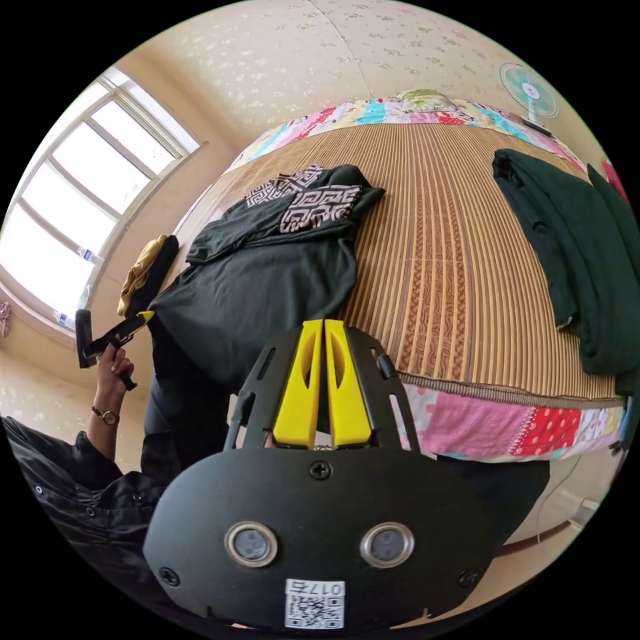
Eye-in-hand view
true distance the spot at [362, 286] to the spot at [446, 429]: 0.208 m.
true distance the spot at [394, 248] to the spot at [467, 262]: 0.110 m.
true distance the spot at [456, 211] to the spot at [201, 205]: 1.158 m.
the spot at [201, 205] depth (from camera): 0.791 m.
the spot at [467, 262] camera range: 0.196 m.
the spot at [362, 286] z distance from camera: 0.252 m.
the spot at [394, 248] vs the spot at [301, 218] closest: The spot at [394, 248].
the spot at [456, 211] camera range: 0.229 m.
